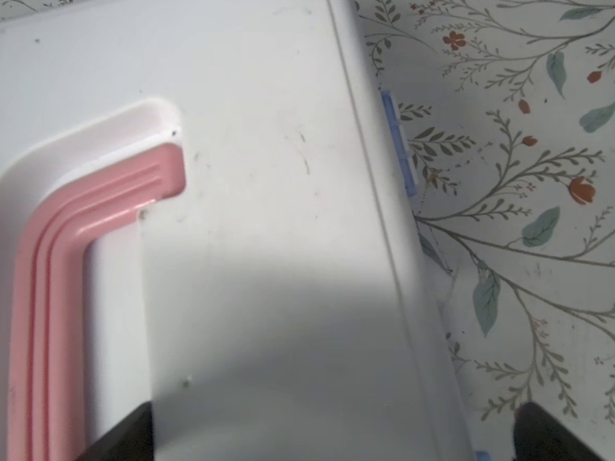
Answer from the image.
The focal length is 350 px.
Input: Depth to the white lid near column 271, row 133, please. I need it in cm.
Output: 10.2 cm.
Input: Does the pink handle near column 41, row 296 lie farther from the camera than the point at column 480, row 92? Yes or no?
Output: No.
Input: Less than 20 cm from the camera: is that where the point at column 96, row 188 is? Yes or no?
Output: Yes.
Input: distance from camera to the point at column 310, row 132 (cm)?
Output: 10.0 cm.
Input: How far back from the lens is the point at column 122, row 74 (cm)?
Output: 11.5 cm.
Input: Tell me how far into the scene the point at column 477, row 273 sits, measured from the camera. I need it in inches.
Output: 8.0 in.
